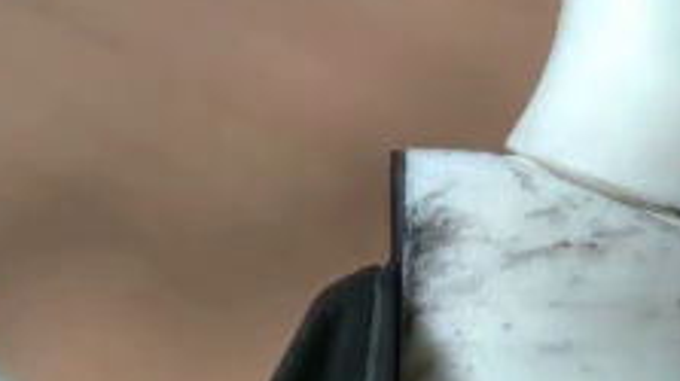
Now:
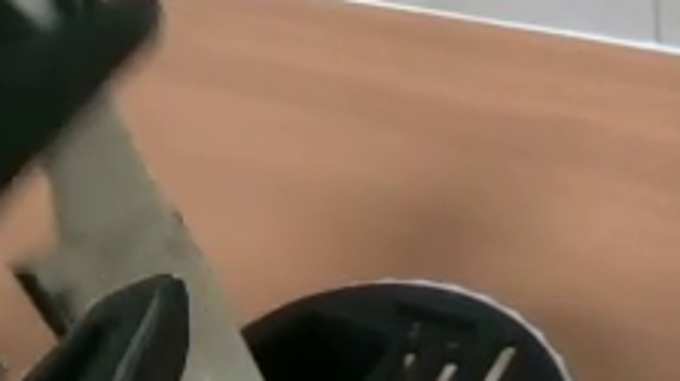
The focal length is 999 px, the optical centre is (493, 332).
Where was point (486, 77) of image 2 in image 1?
out of view
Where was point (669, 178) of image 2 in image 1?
out of view
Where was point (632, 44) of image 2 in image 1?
out of view
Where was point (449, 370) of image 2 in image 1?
out of view
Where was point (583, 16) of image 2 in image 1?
out of view
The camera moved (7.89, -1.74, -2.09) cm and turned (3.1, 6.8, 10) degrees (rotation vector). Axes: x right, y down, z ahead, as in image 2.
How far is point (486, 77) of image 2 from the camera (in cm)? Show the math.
Same point in image 1: out of view, so can't triangulate
Depth by eye ≈ 82.5 cm
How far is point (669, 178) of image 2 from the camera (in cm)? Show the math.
Same point in image 1: out of view, so can't triangulate
Depth by eye ≈ 70.2 cm
